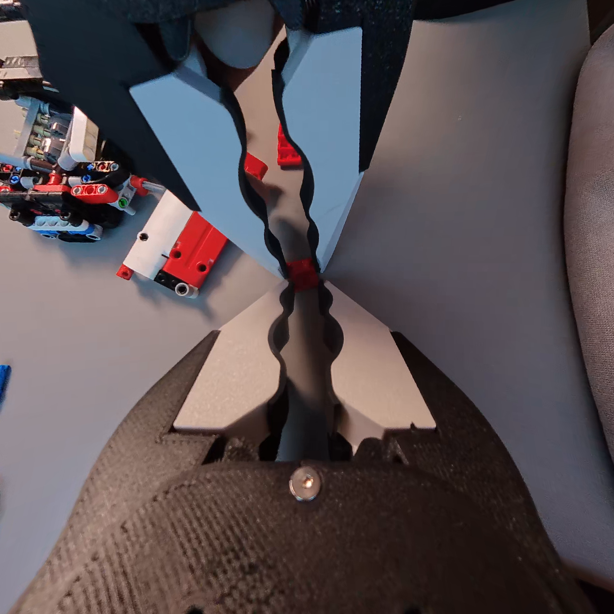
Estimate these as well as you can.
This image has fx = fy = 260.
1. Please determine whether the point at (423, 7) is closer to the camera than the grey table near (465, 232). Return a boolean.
False
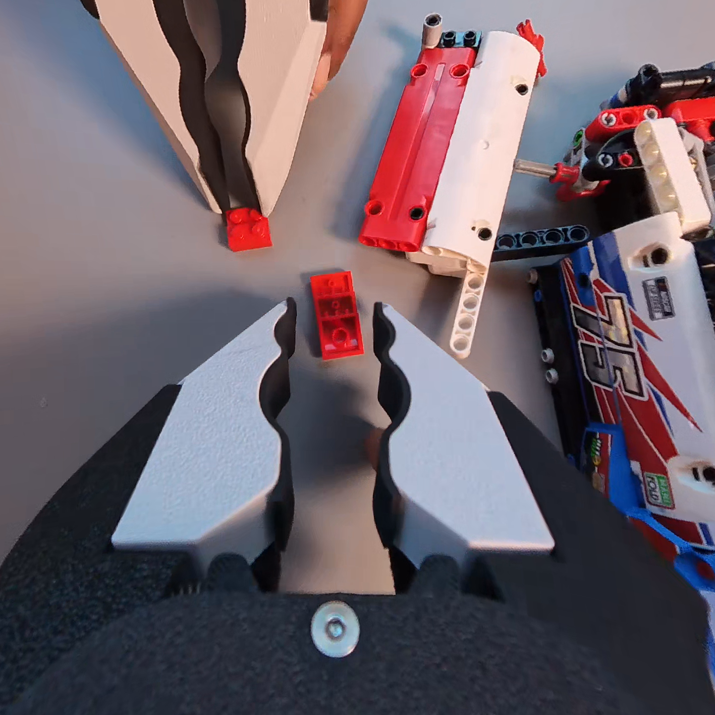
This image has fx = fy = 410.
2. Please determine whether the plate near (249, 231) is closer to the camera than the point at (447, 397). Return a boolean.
False
